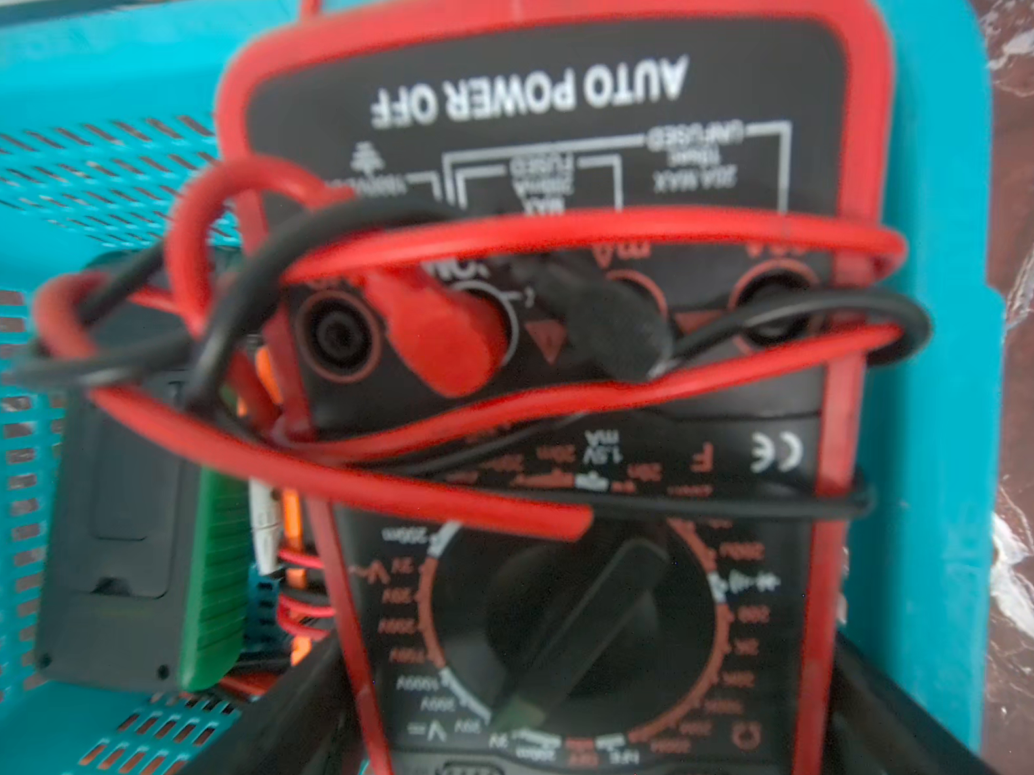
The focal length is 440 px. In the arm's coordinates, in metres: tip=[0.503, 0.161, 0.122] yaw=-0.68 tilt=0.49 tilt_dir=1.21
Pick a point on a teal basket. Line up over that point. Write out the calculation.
Teal basket: at (88, 93)
Going straight down, the gripper lands at: (584, 638)
Error right in the image ≈ -0.127 m
Error up in the image ≈ 0.119 m
Image right, in the arm's axes = (cos(yaw), sin(yaw)) = (cos(-0.68), sin(-0.68)) = (0.778, -0.629)
Image up, in the arm's axes = (-sin(yaw), cos(yaw)) = (0.629, 0.778)
Move = error right × image right + error up × image up = -0.127 × (0.778, -0.629) + 0.119 × (0.629, 0.778) = (-0.024, 0.172) m
Goal = tip + move = (0.503, 0.161) + (-0.024, 0.172) = (0.479, 0.333) m
Distance to move = √((-0.024)² + 0.172²) = 0.174 m
Lined up already (within 0.02 m)? 0.174 ≥ 0.02, so no
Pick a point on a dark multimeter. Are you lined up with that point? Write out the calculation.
Dark multimeter: at (542, 107)
Going straight down, the gripper lands at: (584, 638)
Error right in the image ≈ 0.000 m
Error up in the image ≈ 0.082 m
Image right, in the arm's axes = (cos(yaw), sin(yaw)) = (cos(-0.68), sin(-0.68)) = (0.778, -0.629)
Image up, in the arm's axes = (-sin(yaw), cos(yaw)) = (0.629, 0.778)
Move = error right × image right + error up × image up = 0.000 × (0.778, -0.629) + 0.082 × (0.629, 0.778) = (0.052, 0.064) m
Goal = tip + move = (0.503, 0.161) + (0.052, 0.064) = (0.555, 0.225) m
Distance to move = √(0.052² + 0.064²) = 0.082 m
Lined up (within 0.02 m)? 0.082 ≥ 0.02, so no
